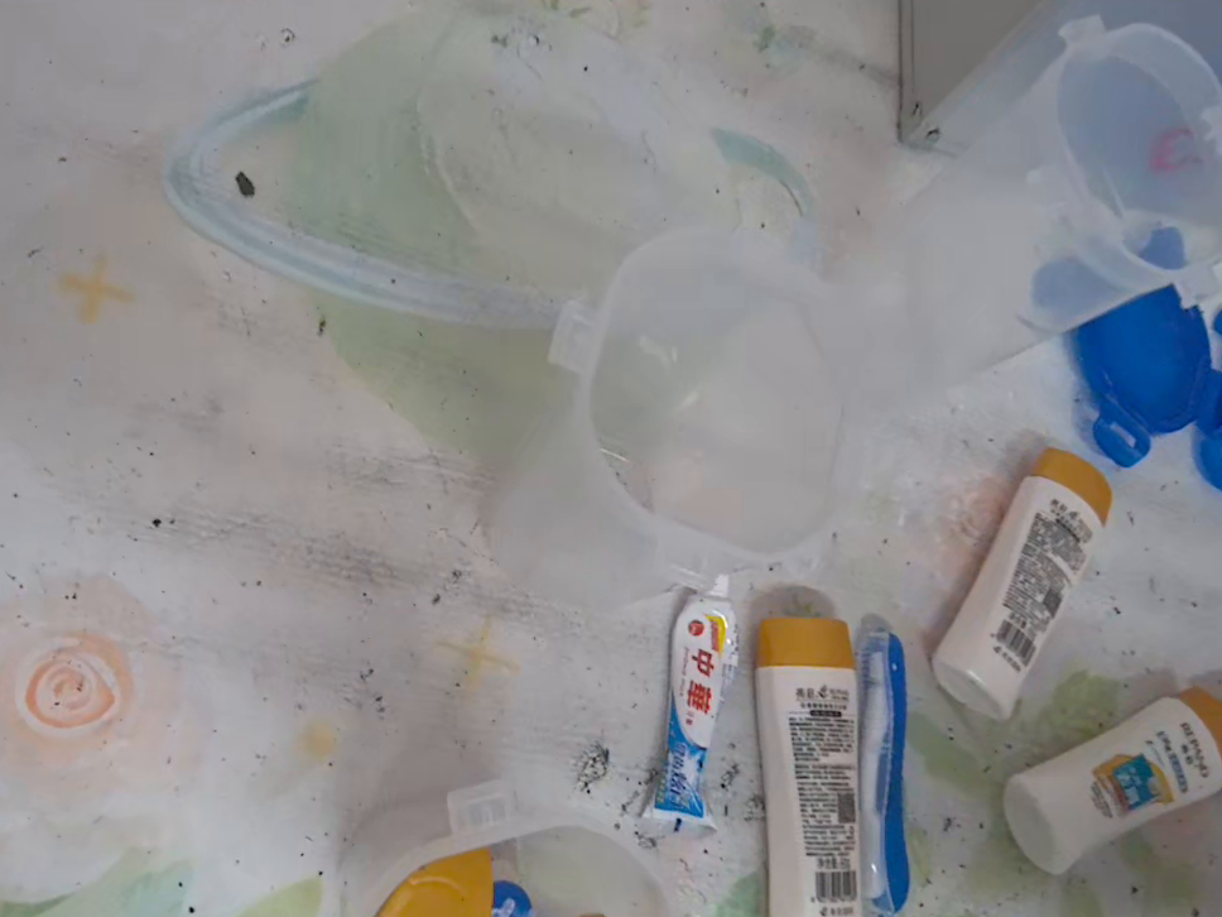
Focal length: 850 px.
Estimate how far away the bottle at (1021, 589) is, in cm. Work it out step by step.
Actual size ≈ 12.3 cm
Edges: (963, 705), (1086, 461)
Size in pixels = √((1086 - 963)² + (705 - 461)²) = 273 px
Depth = focal length × actual size / size in pixels = 850 × 12.3 / 273 = 38.3 cm
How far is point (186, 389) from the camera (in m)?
0.307
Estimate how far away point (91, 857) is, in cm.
27.5
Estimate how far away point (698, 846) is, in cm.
33.1
